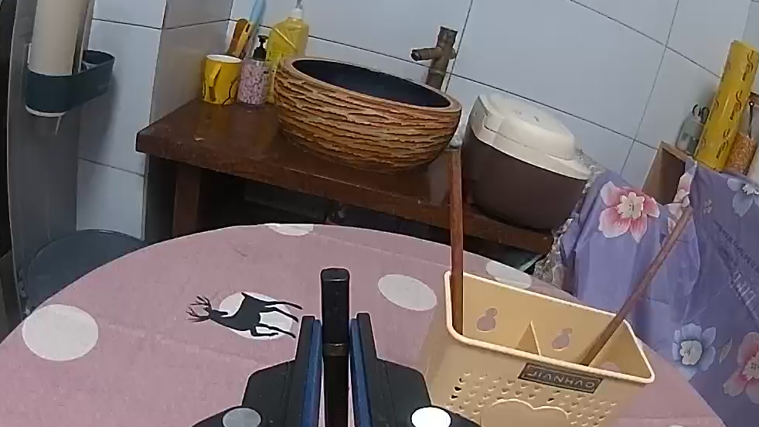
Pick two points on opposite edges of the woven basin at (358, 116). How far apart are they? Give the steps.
Actual size ≈ 34.4 cm
Opposite edges: (274, 92), (448, 142)
Size in the image = √((448 - 274)² + (142 - 92)²) = 181 px
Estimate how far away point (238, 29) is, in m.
1.105
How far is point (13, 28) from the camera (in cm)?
55.6
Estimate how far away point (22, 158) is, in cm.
69.7
